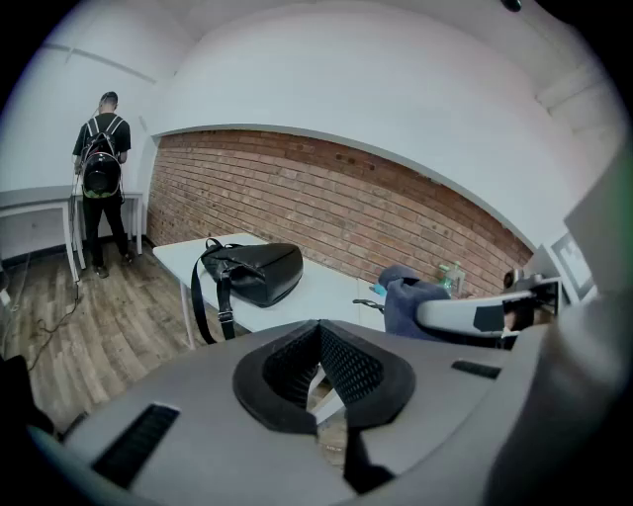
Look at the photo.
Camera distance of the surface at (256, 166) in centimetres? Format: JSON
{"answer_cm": 89.0}
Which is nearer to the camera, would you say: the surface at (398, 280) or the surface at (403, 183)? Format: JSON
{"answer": "surface at (398, 280)"}
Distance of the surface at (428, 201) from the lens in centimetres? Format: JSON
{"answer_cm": 69.6}
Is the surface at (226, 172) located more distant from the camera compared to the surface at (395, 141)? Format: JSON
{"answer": true}
